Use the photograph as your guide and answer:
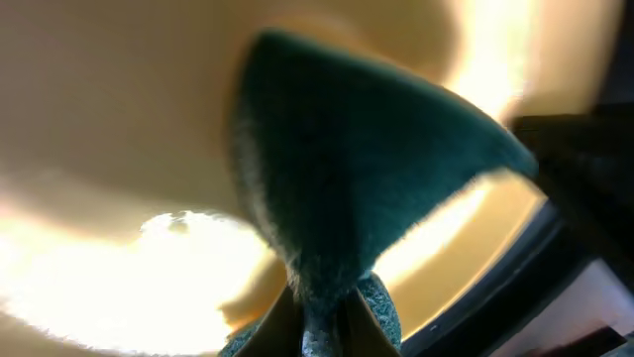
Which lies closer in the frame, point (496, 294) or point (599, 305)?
point (496, 294)

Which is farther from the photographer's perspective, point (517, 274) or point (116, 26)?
point (517, 274)

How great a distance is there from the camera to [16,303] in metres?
0.09

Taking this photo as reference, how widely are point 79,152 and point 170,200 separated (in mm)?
24

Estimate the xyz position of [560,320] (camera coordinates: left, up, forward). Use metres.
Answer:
(-0.232, -0.136, 0.306)

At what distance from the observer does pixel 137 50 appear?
2.64 inches

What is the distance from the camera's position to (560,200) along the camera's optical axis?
10.1cm

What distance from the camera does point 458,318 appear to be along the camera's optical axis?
210 mm

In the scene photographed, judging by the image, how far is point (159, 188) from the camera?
8.5cm

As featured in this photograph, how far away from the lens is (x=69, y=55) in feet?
0.21

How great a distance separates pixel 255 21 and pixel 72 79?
40 millimetres

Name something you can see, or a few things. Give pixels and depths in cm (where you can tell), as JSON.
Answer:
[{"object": "yellow plate", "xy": [120, 119], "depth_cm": 7.3}, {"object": "sponge", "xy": [357, 149]}]

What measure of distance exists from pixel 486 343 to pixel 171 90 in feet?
0.81

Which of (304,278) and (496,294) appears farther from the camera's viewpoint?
(496,294)

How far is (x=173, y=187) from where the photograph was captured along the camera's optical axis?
0.282 ft

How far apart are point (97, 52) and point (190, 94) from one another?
0.063 ft

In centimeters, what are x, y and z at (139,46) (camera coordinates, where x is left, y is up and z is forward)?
(3.8, 2.8, 6.7)

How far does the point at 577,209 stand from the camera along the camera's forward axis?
0.317 ft
